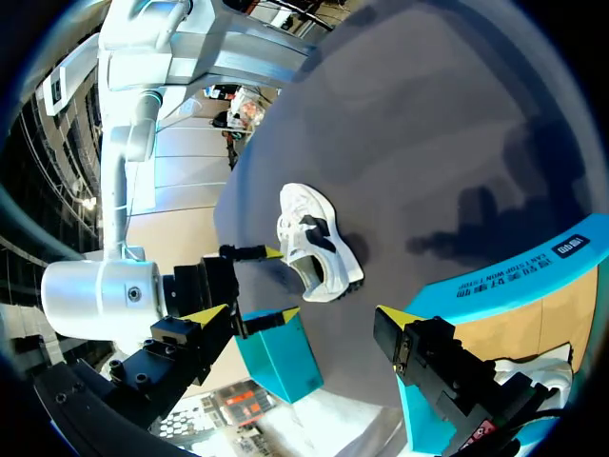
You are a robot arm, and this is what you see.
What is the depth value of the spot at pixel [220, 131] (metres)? about 2.69 meters
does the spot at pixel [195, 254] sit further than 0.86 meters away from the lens yes
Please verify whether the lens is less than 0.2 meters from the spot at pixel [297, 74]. no
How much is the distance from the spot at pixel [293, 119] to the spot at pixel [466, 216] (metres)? about 0.49 meters
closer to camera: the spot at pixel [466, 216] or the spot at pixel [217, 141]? the spot at pixel [466, 216]
